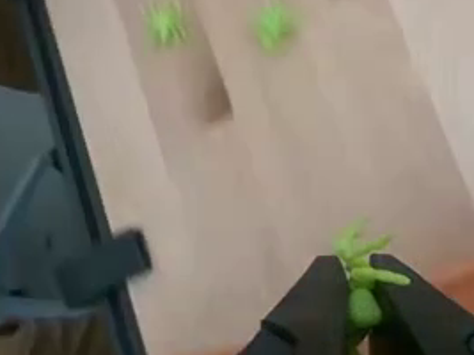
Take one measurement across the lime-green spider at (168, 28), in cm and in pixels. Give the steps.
Actual size ≈ 2.9 cm
Edges: (163, 2), (172, 47)
Size in pixels = sqrt((172 - 163)^2 + (47 - 2)^2) = 46 px
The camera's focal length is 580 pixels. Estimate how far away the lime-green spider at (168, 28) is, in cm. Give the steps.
Depth = focal length * actual size / size in pixels = 580 * 2.9 / 46 = 36.6 cm
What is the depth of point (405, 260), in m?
0.290
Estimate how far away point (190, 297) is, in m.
0.334
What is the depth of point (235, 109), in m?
0.328
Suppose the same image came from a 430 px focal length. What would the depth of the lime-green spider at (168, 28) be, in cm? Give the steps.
Depth = focal length * actual size / size in pixels = 430 * 2.9 / 46 = 27.1 cm
